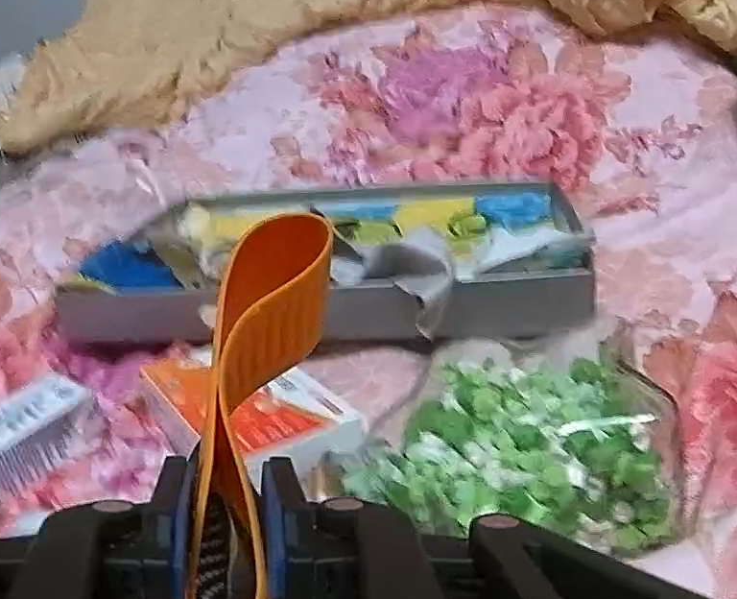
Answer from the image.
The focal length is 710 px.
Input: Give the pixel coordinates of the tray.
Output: column 140, row 314
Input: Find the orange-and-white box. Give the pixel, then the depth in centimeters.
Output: column 274, row 415, 35 centimeters
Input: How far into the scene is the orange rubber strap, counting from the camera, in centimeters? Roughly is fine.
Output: About 15 centimeters.
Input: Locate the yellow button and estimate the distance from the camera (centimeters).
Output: The camera can't see the yellow button from here.
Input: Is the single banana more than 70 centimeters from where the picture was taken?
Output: The camera can't see the single banana from here.
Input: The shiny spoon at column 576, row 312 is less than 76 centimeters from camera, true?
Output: I don't see the shiny spoon anywhere in the frame.
